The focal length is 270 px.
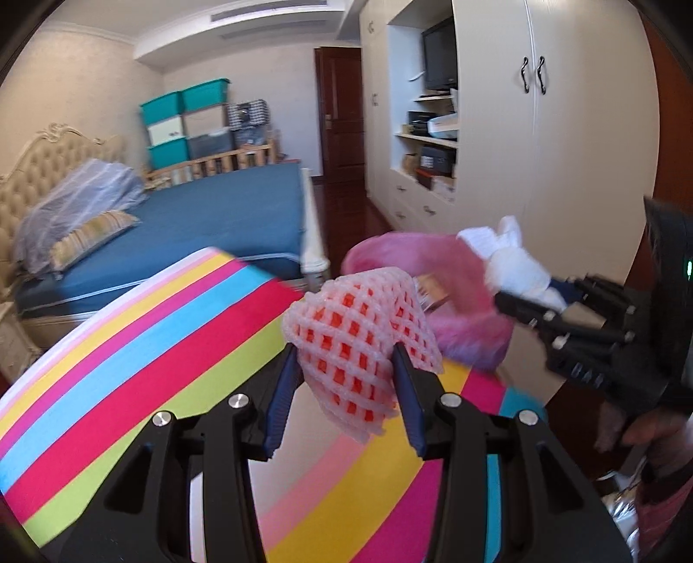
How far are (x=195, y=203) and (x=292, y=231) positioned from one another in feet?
2.514

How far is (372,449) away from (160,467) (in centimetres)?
17.5

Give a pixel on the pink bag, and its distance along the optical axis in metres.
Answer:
(412, 247), 0.449 metres

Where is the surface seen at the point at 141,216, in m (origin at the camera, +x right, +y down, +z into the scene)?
(-1.219, -0.409, 1.208)

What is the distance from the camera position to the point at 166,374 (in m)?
0.229

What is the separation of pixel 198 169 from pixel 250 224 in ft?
8.506

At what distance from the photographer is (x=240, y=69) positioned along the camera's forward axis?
2.666 m

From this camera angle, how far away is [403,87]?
1.614 metres

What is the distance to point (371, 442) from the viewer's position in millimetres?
185

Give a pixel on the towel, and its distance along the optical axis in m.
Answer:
[511,256], 0.177 m

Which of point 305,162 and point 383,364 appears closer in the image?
point 383,364

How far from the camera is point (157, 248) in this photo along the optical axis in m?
0.804

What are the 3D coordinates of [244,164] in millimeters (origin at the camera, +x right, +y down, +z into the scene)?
(-1202, -1428, 2772)

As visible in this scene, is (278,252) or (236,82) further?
(236,82)

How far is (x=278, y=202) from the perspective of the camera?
3.672ft

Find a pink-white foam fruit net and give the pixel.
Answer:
(355, 329)

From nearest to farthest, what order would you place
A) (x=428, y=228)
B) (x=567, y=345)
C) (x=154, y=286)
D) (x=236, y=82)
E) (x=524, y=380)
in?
(x=567, y=345)
(x=154, y=286)
(x=524, y=380)
(x=428, y=228)
(x=236, y=82)

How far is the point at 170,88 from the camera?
8.330 feet

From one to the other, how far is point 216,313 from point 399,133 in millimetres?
2001

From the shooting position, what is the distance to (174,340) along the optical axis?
0.271 metres
